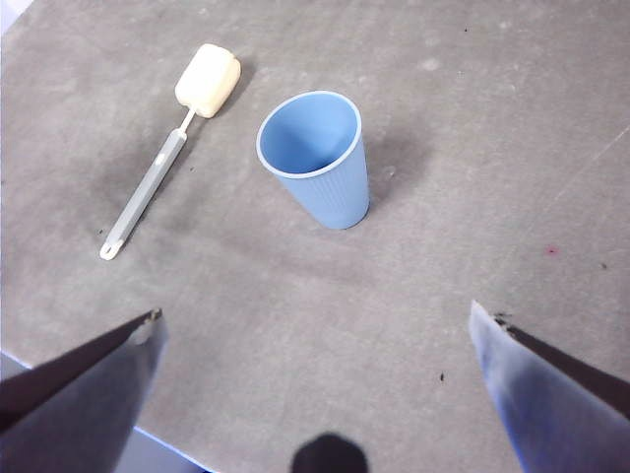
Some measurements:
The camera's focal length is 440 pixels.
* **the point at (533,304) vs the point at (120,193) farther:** the point at (120,193)
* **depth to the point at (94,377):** 9.4 centimeters
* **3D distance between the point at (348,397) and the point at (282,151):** 20.4 centimeters
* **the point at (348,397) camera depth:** 34.3 centimeters
